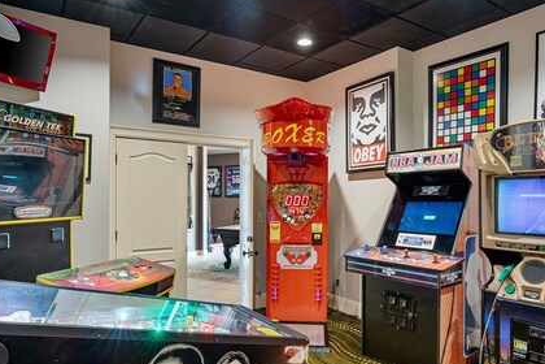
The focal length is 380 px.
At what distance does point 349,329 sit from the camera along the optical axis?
392 cm

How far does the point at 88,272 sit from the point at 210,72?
2.85 metres

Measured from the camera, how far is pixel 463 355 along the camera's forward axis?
2.95 metres

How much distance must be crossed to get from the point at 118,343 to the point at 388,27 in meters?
3.45

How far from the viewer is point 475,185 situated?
3033 mm

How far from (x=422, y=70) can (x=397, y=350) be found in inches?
108

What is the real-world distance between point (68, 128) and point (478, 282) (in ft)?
11.1

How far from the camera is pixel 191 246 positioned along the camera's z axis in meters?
9.07

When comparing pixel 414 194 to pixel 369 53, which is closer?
pixel 414 194

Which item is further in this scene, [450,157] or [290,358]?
[450,157]

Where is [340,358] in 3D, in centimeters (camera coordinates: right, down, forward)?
(60, 154, 323)

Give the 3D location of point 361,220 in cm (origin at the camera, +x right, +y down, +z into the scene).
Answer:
(102, 45, 433)

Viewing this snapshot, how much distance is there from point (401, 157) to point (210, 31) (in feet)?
6.82

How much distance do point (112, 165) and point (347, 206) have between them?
8.59 feet

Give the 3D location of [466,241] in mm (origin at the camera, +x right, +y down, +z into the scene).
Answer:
(1529, 470, 2956)

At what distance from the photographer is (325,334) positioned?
11.6ft

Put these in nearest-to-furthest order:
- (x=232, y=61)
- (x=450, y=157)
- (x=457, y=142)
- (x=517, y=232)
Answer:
(x=517, y=232), (x=450, y=157), (x=457, y=142), (x=232, y=61)

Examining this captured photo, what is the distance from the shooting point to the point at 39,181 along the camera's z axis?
2.33 meters

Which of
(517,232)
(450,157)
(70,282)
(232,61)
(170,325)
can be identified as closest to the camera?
(170,325)

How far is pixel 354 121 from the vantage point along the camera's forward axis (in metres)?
4.42

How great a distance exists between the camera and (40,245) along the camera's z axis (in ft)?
7.77

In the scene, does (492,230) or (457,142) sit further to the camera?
(457,142)

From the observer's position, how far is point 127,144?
151 inches
